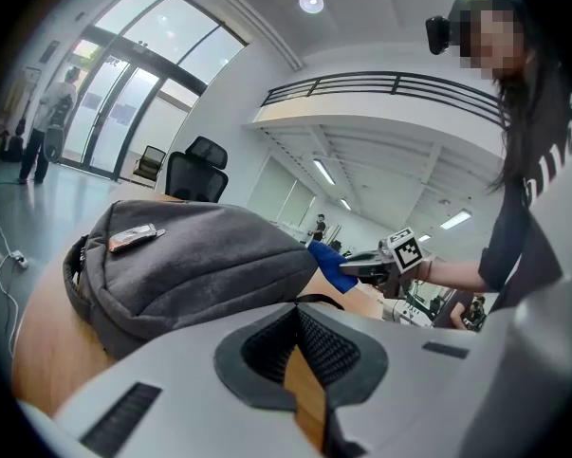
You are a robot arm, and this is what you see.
Prompt: Along the viewing direction, how far away is the cloth at (x=329, y=265) in meters? Reply in plain English.
Response: Roughly 0.34 m from the viewpoint.

Prompt: I'd like to know which is nearer the camera: the spot at pixel (x=334, y=162) or the backpack at (x=177, y=263). Reply in plain English.
Response: The nearer one is the backpack at (x=177, y=263).

Prompt: Could you estimate how far the spot at pixel (x=294, y=127) is from the camera in meters? Reply in plain English.
Response: Maybe 2.68 m.

Prompt: What is the distance between the backpack at (x=177, y=263) and the cloth at (x=329, y=265), measured point to point in meters? Reply in plain English.
Response: They're about 0.31 m apart.

Prompt: Please report the distance between the lens and the spot at pixel (x=318, y=145). Answer in meters. Reply in plain English.
Response: That's 2.59 m.

